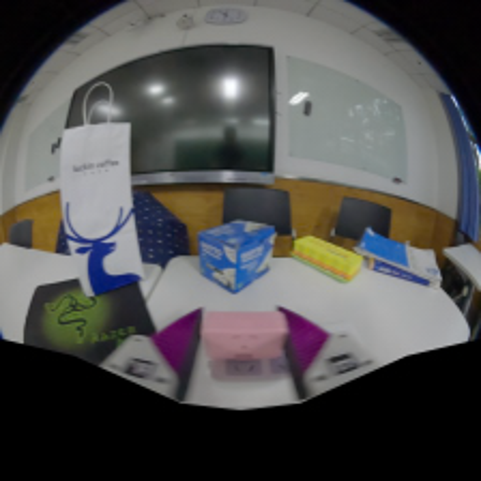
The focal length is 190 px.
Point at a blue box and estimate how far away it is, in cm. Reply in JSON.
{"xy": [237, 254], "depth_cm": 27.8}
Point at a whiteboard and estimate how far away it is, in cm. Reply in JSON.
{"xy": [351, 123], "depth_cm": 114.8}
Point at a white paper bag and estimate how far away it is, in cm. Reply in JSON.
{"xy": [95, 192], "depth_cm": 21.6}
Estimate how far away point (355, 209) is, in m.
1.14
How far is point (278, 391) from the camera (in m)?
0.14
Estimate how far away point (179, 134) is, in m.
1.05
